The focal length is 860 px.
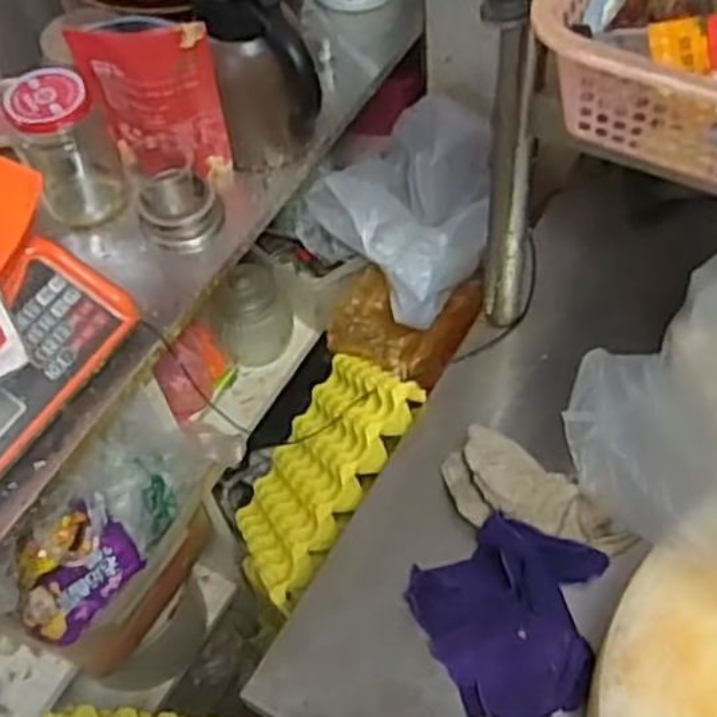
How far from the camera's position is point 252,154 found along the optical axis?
1002 mm

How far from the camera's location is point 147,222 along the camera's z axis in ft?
3.14

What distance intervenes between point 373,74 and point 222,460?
50.7cm

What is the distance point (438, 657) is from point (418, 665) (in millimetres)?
20

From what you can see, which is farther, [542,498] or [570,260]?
[570,260]

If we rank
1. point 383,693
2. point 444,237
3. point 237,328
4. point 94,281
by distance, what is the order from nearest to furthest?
point 383,693
point 94,281
point 444,237
point 237,328

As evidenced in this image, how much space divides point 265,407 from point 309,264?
0.741 feet

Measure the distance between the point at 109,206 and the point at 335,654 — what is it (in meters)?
0.54

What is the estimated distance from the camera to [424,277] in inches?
40.06

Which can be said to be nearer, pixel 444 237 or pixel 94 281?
pixel 94 281

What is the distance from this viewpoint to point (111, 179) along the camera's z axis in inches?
39.14

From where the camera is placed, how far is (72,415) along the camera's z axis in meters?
0.82

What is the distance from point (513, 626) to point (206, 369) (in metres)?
0.54

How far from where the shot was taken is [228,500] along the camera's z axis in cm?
121.2

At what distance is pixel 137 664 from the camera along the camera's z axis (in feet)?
3.92

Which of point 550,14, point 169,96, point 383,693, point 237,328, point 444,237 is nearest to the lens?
point 550,14

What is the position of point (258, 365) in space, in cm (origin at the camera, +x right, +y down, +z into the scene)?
(-13.3, 1.5, 117.7)

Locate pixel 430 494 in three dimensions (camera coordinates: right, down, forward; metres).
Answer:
(0.073, 0.140, 0.871)

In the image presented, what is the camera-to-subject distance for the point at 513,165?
812 mm

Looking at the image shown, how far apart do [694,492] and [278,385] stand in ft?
2.13

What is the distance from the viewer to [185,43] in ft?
2.92

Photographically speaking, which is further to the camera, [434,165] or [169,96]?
[434,165]

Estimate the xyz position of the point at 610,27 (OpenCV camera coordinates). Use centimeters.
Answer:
(19.1, -24.3, 70.2)
